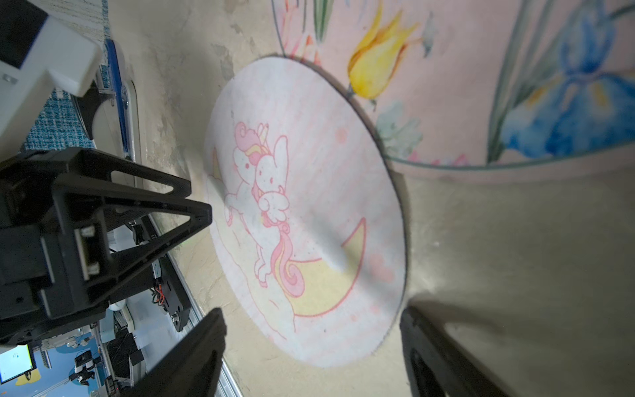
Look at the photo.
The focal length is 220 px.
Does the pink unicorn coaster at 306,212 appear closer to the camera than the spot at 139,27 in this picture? Yep.
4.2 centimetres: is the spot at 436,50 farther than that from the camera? Yep.
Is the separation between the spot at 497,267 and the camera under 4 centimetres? Nope.
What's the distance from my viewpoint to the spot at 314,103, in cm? Roughly 11.1 centimetres.
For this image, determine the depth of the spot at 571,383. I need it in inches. Roughly 2.7 inches.
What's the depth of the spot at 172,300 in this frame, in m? Roughly 0.312 metres.
